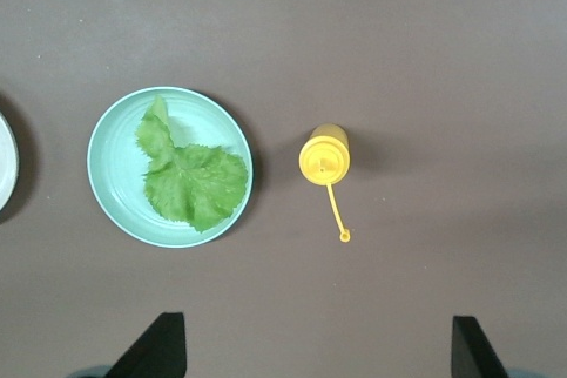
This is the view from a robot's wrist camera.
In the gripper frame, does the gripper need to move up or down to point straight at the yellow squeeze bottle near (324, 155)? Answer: up
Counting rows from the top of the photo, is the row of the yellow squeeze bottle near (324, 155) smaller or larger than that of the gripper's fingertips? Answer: smaller
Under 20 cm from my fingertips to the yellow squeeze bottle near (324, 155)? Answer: no
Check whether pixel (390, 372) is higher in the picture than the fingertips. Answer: no
